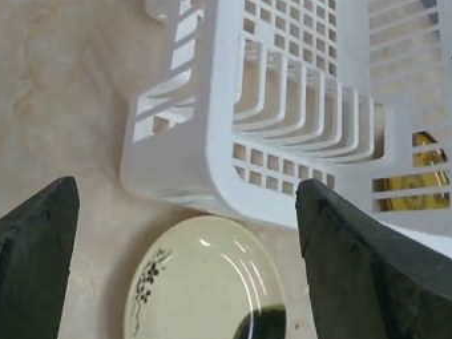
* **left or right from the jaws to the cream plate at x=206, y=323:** Right.
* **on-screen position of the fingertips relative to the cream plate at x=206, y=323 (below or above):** Above.
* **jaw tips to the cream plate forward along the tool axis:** 6 cm.
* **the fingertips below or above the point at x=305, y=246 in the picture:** Above.
